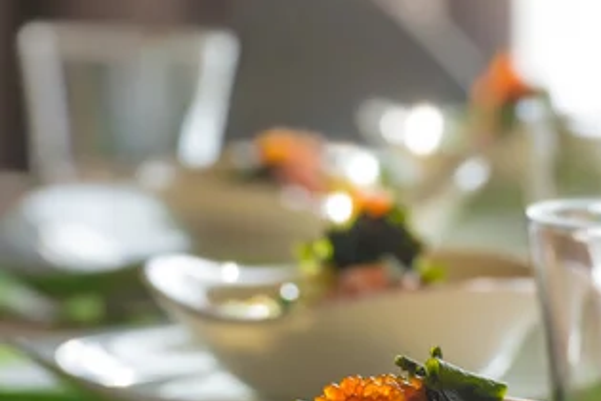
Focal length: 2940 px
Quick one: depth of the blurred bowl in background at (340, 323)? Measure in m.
The distance between the lens and the blurred bowl in background at (340, 323) is 1.208 m.
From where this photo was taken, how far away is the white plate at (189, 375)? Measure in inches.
The distance from the camera to the white plate at (189, 375) is 50.0 in.
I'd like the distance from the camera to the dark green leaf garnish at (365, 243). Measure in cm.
The dark green leaf garnish at (365, 243) has a depth from the camera of 128.9 cm.
